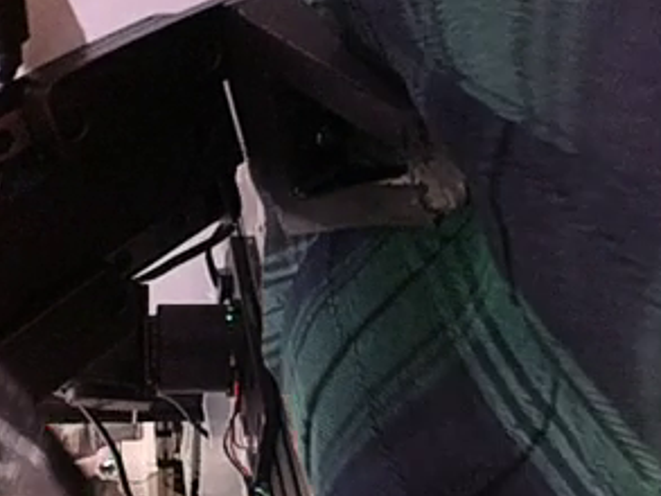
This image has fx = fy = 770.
Prompt: Now determine: pixel (21,273) or pixel (253,494), which is farther from the camera?
Response: pixel (253,494)

Prompt: Along the viewing direction, how far away is pixel (43,84)?
Response: 16.4 cm

Prompt: what depth is pixel (136,181) at
Response: 18.5 cm

